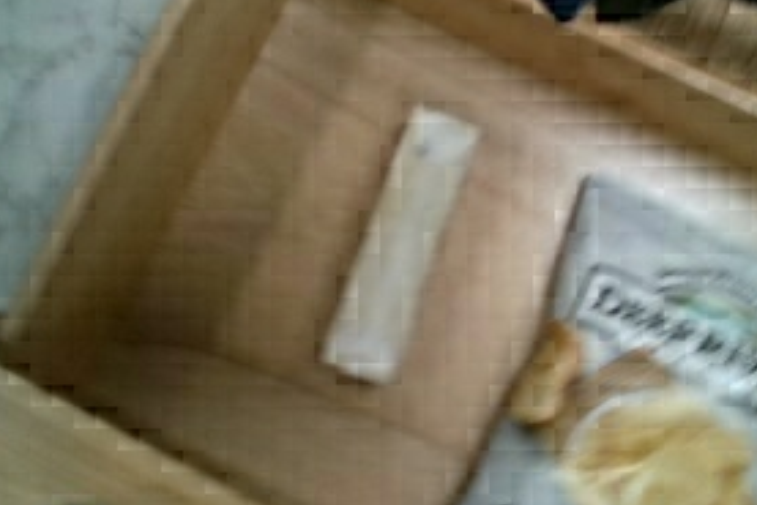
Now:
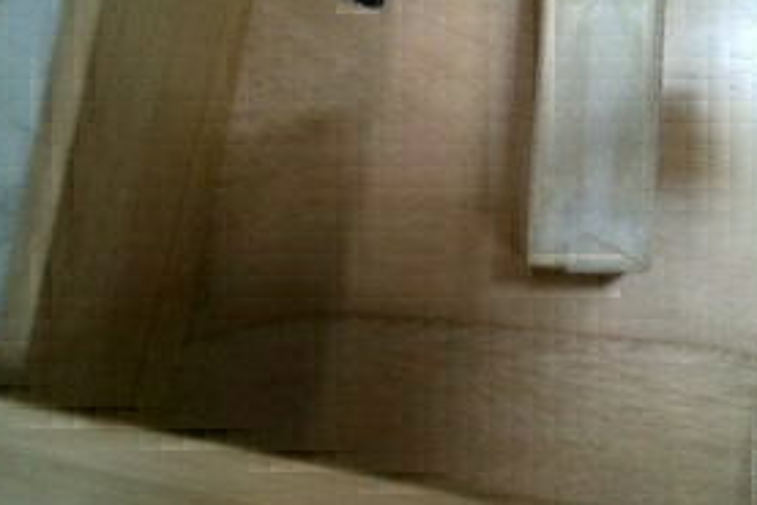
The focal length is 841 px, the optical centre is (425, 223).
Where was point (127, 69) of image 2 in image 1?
[115, 196]
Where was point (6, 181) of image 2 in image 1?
[25, 191]
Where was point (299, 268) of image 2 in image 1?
[193, 314]
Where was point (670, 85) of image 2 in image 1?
[453, 272]
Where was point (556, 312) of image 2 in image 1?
[340, 391]
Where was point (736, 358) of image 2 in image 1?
[437, 449]
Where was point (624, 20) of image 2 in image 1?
[420, 236]
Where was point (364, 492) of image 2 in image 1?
[163, 472]
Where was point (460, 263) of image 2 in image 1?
[294, 341]
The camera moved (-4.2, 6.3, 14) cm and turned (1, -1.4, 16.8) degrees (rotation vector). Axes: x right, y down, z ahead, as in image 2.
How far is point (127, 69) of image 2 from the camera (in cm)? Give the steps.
Same point in image 1: (115, 196)
Lens distortion: small
Corrected for the turn = (115, 196) rotated by (-1, 1.4, -16.8) degrees = (145, 298)
Shift in y = 298 - 69 = 229 px
Pixels from centre = 298 - 223 = 75 px
Depth = (focal length · move down - pixels from centre · move ahead) / shift = (841 · 6.3 - 75 · 14) / 229 = (5298.3 - 1050) / 229 = 4248.3 / 229 = 18.6 cm
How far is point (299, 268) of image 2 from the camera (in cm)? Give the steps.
Same point in image 1: (193, 314)
Lens distortion: small
Corrected for the turn = (193, 314) rotated by (-1, 1.4, -16.8) degrees = (252, 388)
Shift in y = 388 - 268 = 120 px
Pixels from centre = 388 - 223 = 165 px
Depth = (focal length · move down - pixels from centre · move ahead) / shift = (841 · 6.3 - 165 · 14) / 120 = (5298.3 - 2310) / 120 = 2988.3 / 120 = 24.9 cm
